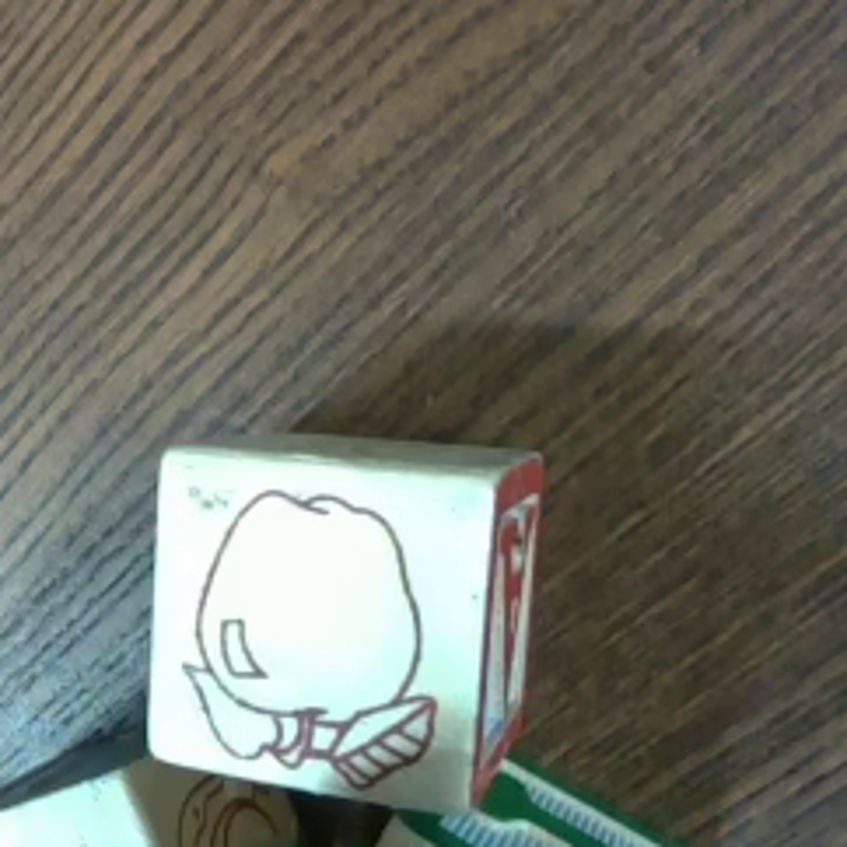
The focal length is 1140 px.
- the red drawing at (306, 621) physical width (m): 0.020
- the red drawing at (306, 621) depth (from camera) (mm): 97
